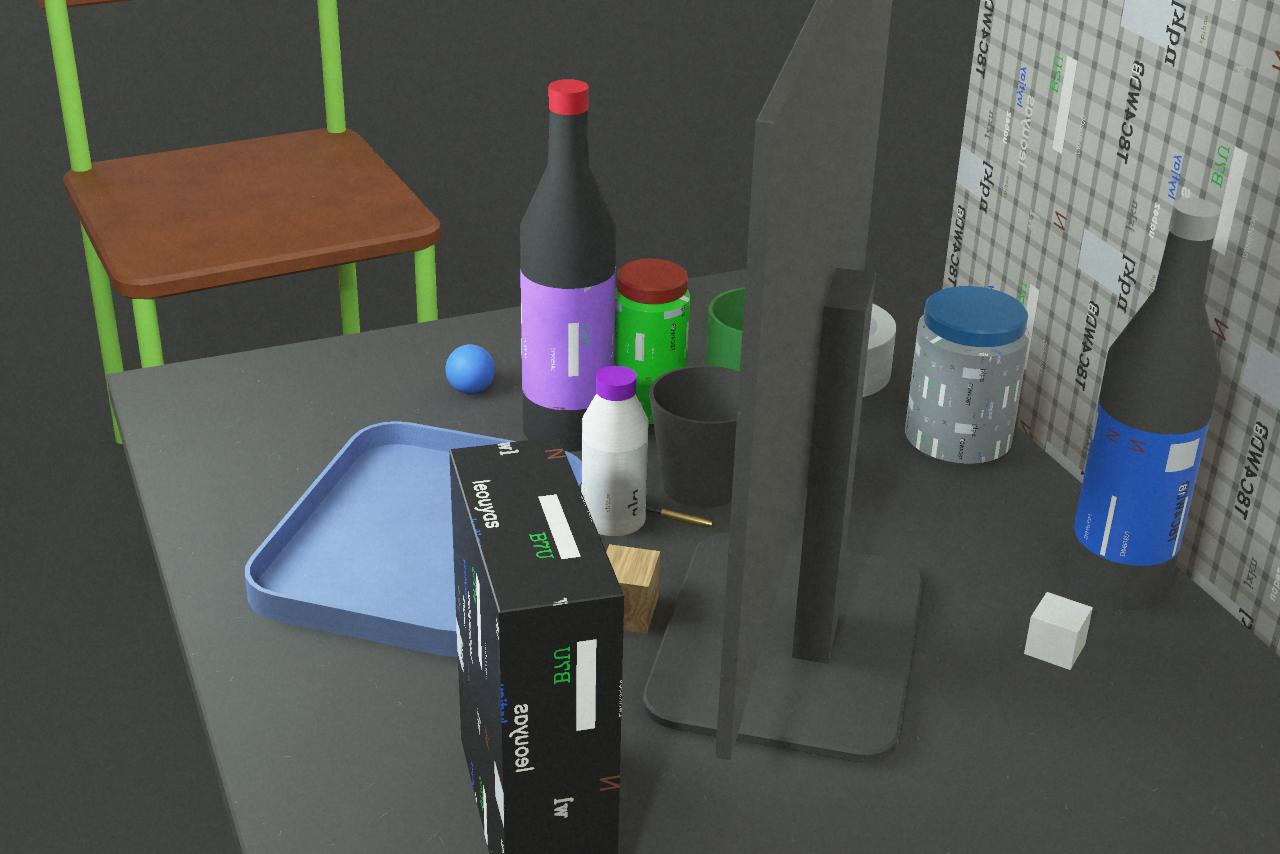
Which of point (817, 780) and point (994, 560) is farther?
point (994, 560)

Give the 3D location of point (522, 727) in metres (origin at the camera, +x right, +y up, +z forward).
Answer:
(-0.062, -0.158, 0.881)

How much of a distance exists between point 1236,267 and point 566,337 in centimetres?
55.5

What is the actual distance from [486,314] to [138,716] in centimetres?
84.3

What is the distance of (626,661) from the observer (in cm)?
115.5

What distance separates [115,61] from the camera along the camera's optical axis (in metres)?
4.14

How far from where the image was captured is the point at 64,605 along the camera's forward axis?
2285 mm

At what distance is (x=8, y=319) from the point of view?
2983 millimetres

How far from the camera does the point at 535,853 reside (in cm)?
93.1

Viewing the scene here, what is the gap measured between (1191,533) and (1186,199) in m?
0.48

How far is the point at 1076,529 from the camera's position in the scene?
4.025ft

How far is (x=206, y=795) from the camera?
6.503 ft

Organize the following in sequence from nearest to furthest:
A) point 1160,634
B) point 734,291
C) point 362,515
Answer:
point 1160,634, point 362,515, point 734,291

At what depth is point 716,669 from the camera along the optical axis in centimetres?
113.4

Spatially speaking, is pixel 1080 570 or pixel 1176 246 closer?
pixel 1176 246

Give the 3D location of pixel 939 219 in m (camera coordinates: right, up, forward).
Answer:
(0.617, 0.427, 3.451)

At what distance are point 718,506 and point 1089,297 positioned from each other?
18.76 inches
